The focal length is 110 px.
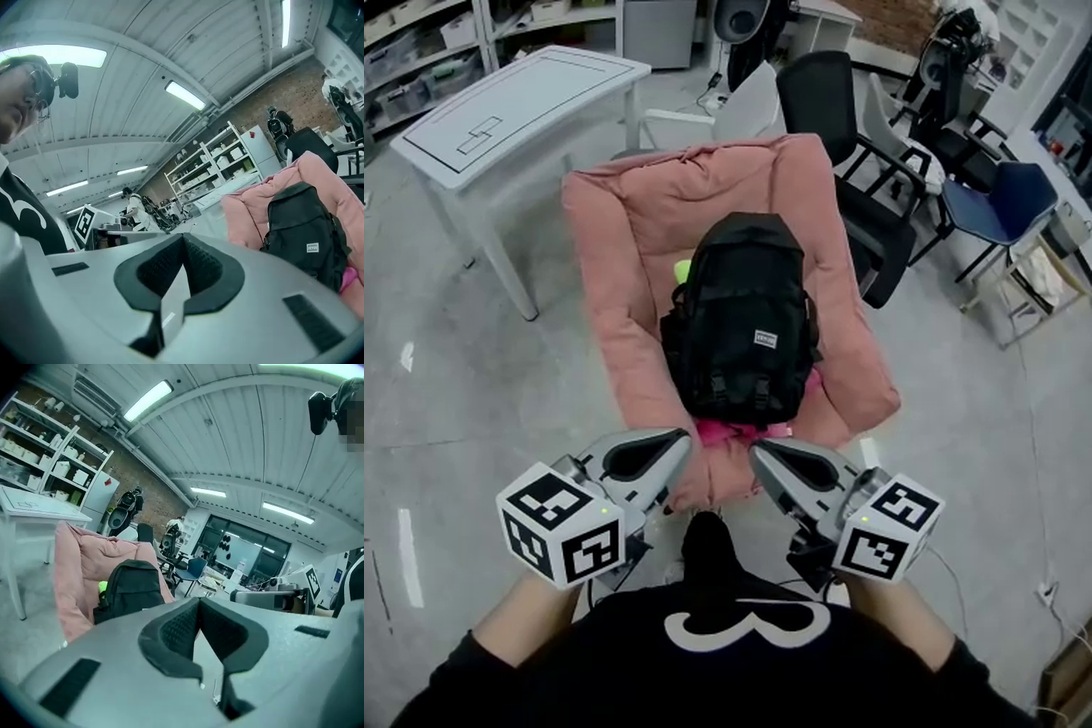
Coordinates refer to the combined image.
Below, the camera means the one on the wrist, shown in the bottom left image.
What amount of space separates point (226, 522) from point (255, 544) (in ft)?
5.11

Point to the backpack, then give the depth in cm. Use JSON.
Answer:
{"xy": [133, 587], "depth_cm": 43.6}

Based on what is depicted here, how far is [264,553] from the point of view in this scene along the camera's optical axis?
11.030ft

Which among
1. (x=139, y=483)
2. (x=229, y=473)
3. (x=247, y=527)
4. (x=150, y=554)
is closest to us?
(x=150, y=554)

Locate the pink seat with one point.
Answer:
(75, 571)

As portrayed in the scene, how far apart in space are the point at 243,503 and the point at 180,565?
116.52 inches

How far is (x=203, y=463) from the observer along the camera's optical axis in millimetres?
2404

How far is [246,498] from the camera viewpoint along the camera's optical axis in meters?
2.83

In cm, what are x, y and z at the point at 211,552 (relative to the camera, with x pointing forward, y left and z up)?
(458.7, -128.8, -30.0)

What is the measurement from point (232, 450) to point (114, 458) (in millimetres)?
3023

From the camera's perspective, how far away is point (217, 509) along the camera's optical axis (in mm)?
4463

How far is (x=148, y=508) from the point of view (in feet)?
12.74

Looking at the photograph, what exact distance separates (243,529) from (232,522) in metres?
0.60

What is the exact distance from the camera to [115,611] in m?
0.36

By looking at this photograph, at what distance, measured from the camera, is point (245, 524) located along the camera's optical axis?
392.0 centimetres

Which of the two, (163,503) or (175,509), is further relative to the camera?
(175,509)

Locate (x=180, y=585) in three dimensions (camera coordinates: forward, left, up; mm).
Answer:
(2602, 56, -963)

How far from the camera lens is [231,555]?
412.2 cm

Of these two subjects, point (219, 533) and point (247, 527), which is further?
point (219, 533)
